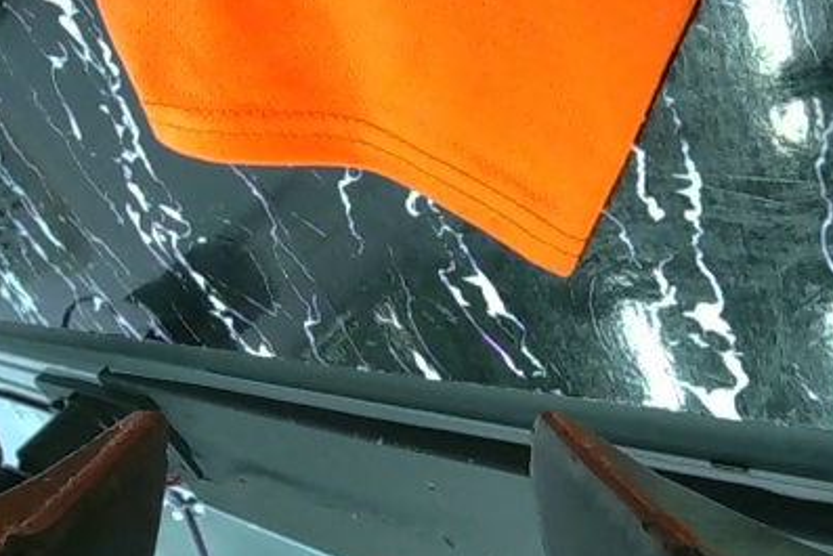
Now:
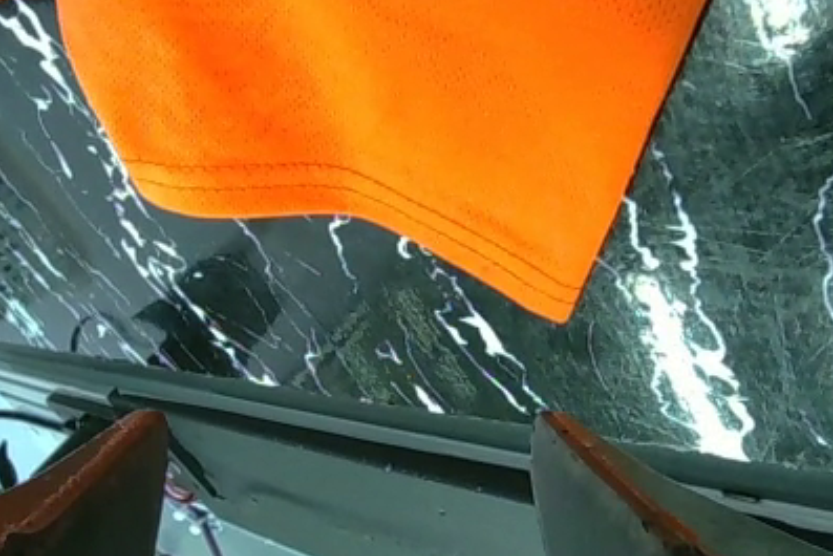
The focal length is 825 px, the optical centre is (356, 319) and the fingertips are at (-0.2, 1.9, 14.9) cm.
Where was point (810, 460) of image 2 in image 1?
[801, 416]
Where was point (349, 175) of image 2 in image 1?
[364, 127]
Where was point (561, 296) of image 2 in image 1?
[566, 249]
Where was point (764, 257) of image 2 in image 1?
[766, 204]
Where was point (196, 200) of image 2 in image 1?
[212, 144]
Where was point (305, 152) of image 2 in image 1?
[323, 101]
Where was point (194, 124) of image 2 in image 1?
[216, 68]
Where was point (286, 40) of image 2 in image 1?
out of view
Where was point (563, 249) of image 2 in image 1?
[571, 200]
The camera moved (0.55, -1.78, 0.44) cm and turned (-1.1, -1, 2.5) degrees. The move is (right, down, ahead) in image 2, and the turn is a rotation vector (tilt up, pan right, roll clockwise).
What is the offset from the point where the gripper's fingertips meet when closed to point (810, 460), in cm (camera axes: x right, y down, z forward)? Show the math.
In image 1: (801, 416)
Lens distortion: small
With the camera's turn undone = (801, 416) rotated by (1.1, 1, -2.5) degrees = (822, 381)
Disparity in y = 381 - 460 = -79 px
Pixels from centre = 381 - 319 = 62 px
Depth = (focal length · move down - pixels from centre · move ahead) / disparity = (825 · (-1.78) - 62 · 0.44) / (-79) = (-1468.5 - 27.28) / (-79) = -1495.78 / (-79) = 18.9 cm
Right of the camera ≈ 10.5 cm
Down from the camera ≈ 3.3 cm
From the fingertips = (right, down, depth) - fingertips = (10.5, 3.3, 18.9) - (-0.2, 1.9, 14.9) = (10.7, 1.4, 4.0) cm
Between the fingers? no
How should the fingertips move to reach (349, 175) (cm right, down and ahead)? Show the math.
In image 1: (364, 127)
Lens distortion: small
With the camera's turn undone = (364, 127) rotated by (1.1, 1, -2.5) degrees = (370, 110)
Disparity in y = 110 - 175 = -65 px
Pixels from centre = 110 - 319 = -209 px
Depth = (focal length · move down - pixels from centre · move ahead) / disparity = (825 · (-1.78) - (-209) · 0.44) / (-65) = (-1468.5 - (-91.96)) / (-65) = -1376.54 / (-65) = 21.2 cm
Right of the camera = (x - centre x) · depth / focal length = (349 - 356) · 21.2 / 825 = -0.2 cm
Down from the camera = (y - centre y) · depth / focal length = (175 - 319) · 21.2 / 825 = -3.7 cm
From the fingertips = (right, down, depth) - fingertips = (-0.2, -3.7, 21.2) - (-0.2, 1.9, 14.9) = (0.0, -5.6, 6.3) cm
Between the fingers? no
